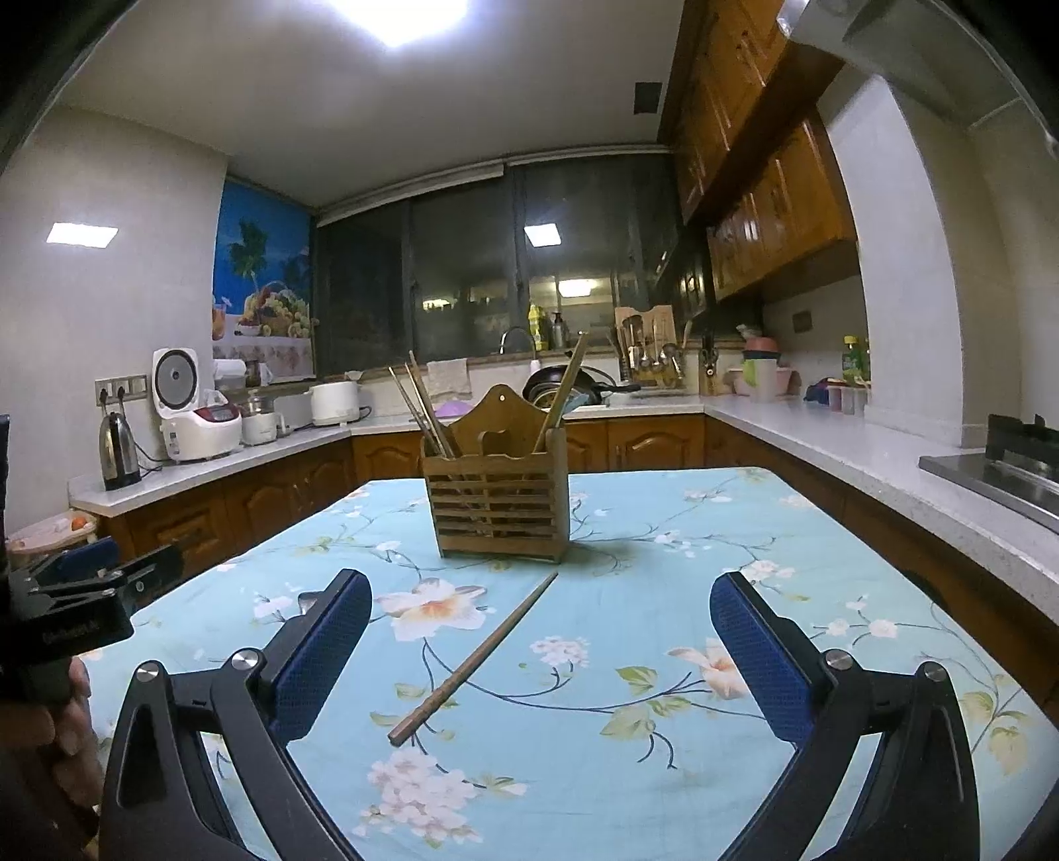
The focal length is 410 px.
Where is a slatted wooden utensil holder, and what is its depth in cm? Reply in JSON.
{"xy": [505, 503], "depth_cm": 41.7}
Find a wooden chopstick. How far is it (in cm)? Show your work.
Position in the image: (582, 342)
Opposite edges: (539, 451), (587, 334)
Apparent size = √((587 - 539)² + (451 - 334)²) = 126 px
Actual size ≈ 12.8 cm
Distance from the camera = focal length · actual size / apparent size = 410 · 12.8 / 126 = 41.7 cm
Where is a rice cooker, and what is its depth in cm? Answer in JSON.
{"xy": [196, 432], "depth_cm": 100.2}
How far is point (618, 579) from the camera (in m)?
0.36
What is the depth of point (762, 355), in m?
1.55
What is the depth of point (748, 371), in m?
1.33
